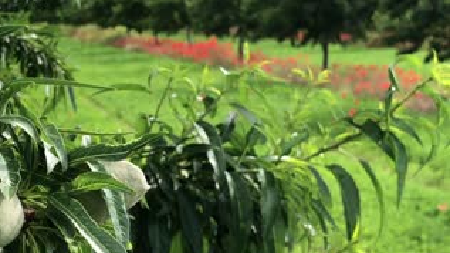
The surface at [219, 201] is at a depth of 102 centimetres.
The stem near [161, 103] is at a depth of 109 centimetres.
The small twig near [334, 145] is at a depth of 106 centimetres.
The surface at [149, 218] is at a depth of 104 centimetres.
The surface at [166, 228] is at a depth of 104 centimetres.
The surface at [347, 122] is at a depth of 103 centimetres.
